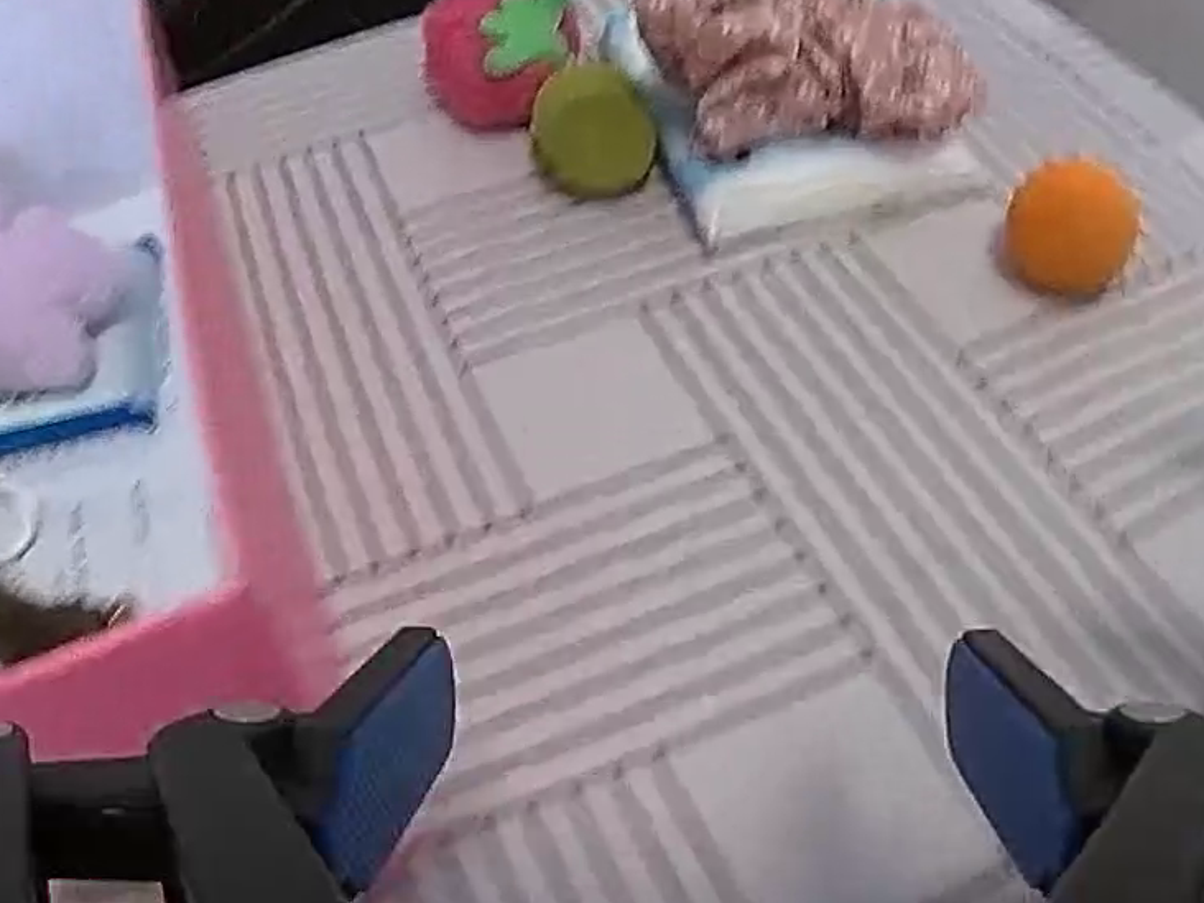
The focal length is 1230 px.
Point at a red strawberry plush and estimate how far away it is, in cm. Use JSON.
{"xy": [494, 55], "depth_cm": 41.0}
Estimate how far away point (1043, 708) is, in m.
0.118
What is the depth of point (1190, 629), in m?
0.277
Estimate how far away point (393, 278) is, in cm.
38.0
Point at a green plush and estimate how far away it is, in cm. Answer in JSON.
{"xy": [592, 134], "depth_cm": 38.6}
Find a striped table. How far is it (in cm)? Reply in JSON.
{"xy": [683, 474], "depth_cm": 31.9}
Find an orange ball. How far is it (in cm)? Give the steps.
Pixel: (1073, 227)
Edges: (1057, 298), (1086, 156)
Apparent size = sqrt((1086 - 1057)**2 + (298 - 156)**2) = 145 px
Actual size ~ 4.4 cm
Depth = focal length * actual size / apparent size = 1230 * 4.4 / 145 = 37.3 cm
